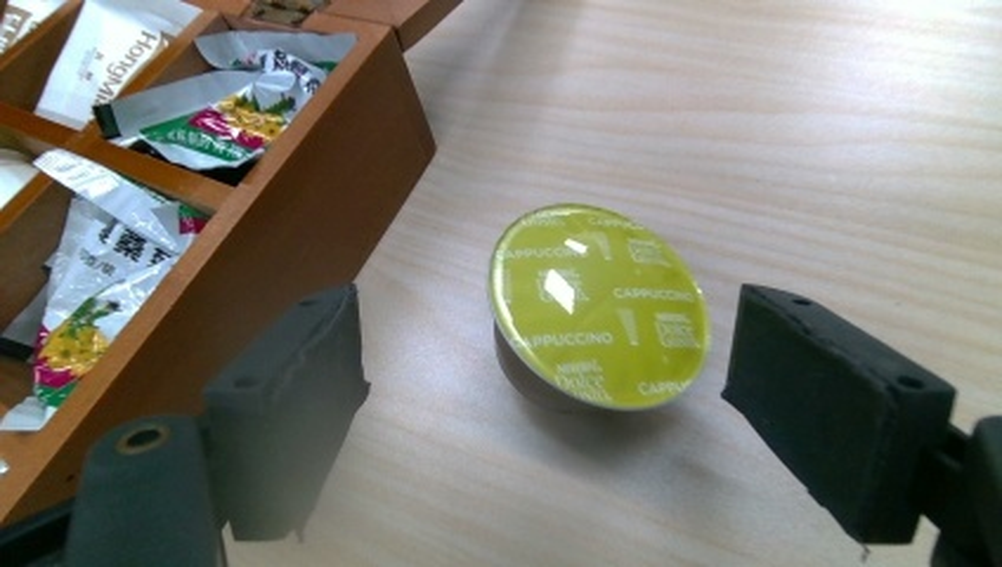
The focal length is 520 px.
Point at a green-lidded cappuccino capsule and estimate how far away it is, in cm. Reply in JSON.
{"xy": [596, 296], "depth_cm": 10.9}
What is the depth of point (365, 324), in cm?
16.1
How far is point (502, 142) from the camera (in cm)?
18.6
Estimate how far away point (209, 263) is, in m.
0.116
